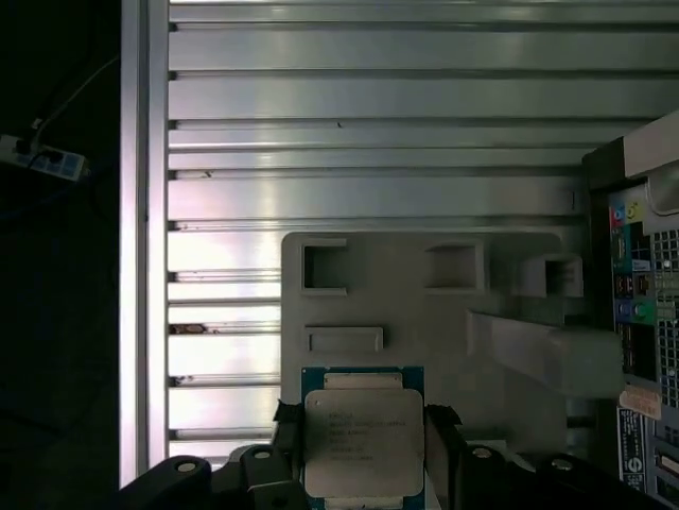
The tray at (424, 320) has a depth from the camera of 319 mm.
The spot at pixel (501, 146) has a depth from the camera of 335 mm.
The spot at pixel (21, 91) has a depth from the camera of 1165 mm.
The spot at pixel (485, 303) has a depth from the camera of 322 mm.
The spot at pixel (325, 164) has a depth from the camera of 330 mm.
